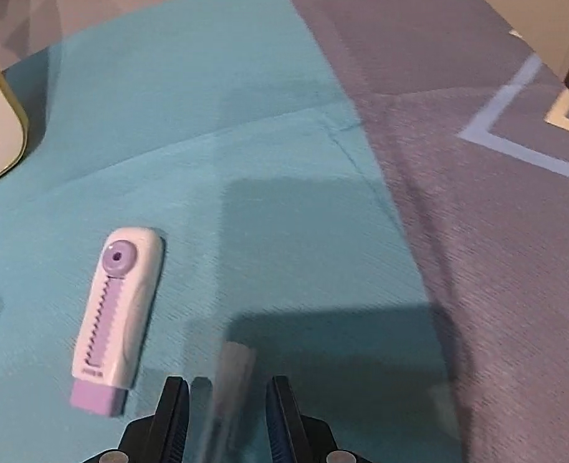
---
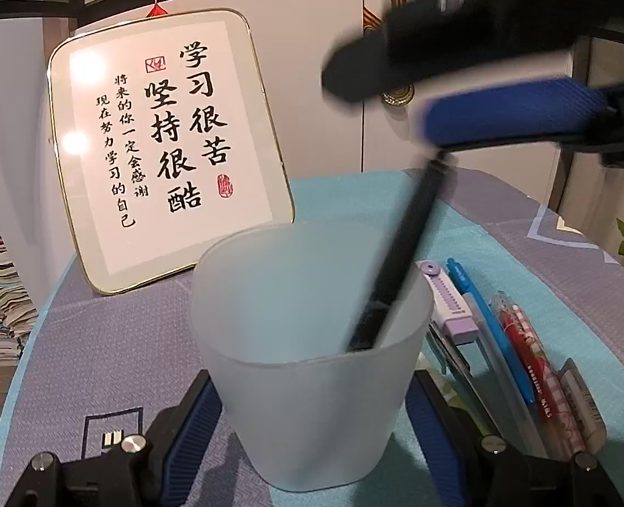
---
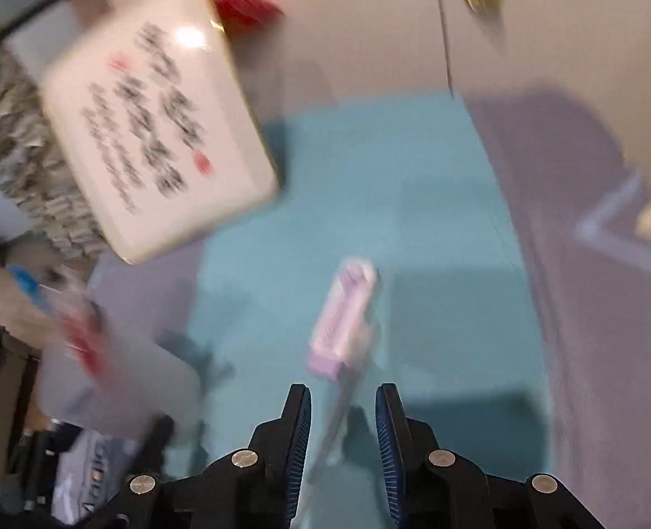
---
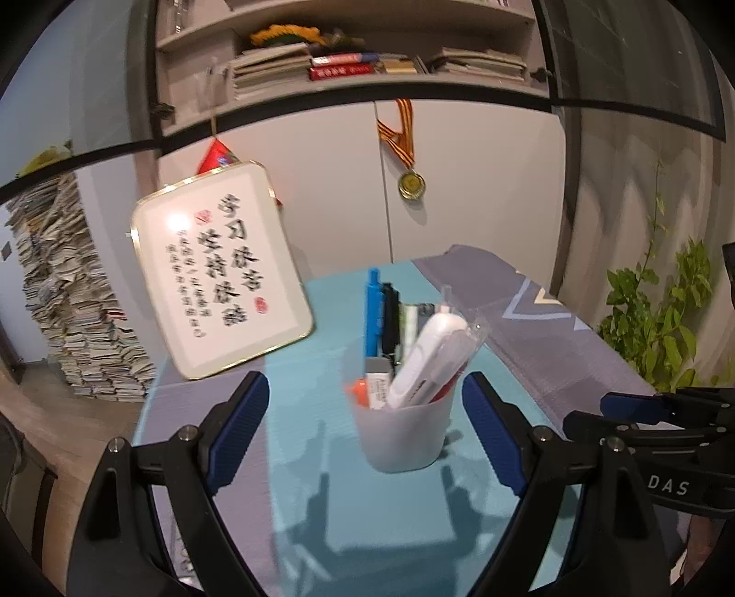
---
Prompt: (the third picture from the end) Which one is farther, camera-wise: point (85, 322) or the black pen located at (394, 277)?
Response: point (85, 322)

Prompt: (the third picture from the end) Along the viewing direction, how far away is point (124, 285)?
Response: 24.5 cm

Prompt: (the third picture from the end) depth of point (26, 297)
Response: 65.8 cm

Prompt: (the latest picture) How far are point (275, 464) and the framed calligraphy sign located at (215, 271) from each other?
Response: 22.8 cm

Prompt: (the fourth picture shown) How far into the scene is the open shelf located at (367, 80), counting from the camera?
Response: 47.1 cm

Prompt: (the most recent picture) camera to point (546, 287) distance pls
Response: 80.7 cm

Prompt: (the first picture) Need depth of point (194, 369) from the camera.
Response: 13.6 cm

